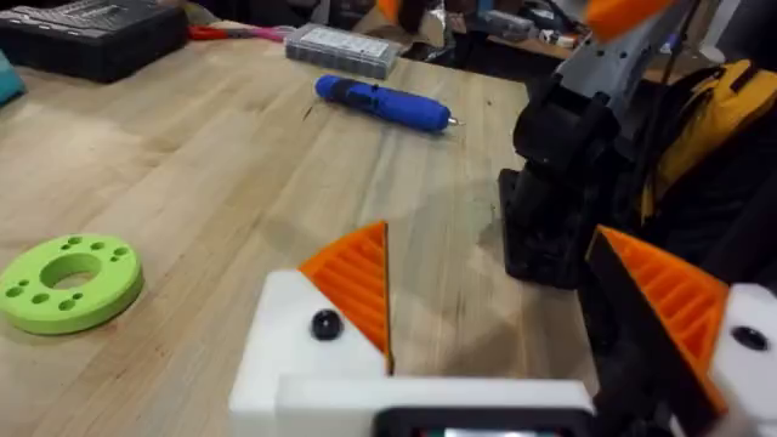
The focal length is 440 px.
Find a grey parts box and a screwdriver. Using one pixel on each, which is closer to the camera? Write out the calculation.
Grey parts box: at (344, 49), depth ≈ 78.4 cm
Screwdriver: at (383, 103), depth ≈ 63.7 cm
Compare the depths: 63.7 < 78.4
Closer: screwdriver
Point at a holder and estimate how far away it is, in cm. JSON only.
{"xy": [112, 289], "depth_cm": 31.7}
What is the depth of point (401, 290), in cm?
39.1
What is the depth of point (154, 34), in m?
0.68
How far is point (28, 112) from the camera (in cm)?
52.4
